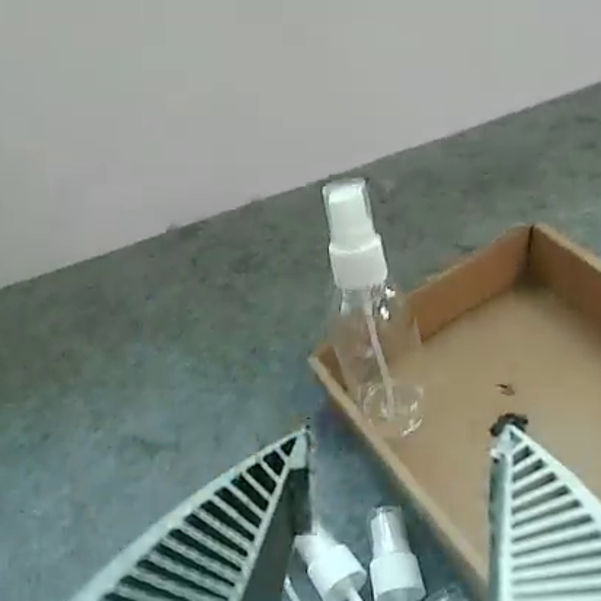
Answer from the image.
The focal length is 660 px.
Input: How far apart are the cardboard box seen at 534,331 and the bottle seen at 373,326 in real space, point to point in cm? A rough figure will do. Spell it out.
Output: thirteen centimetres
Input: Can the hand, opened 2.2 centimetres, get around the bottle seen at 373,326? (yes/no)
Output: no
Input: Find the depth of the cardboard box. Answer in cm. A rough figure will do. Spell it out.
Output: thirty-seven centimetres
Input: How far is the bottle seen at 373,326 from me, looking through this camera in cm? A rough figure will do. Spell it out.
Output: twenty-nine centimetres
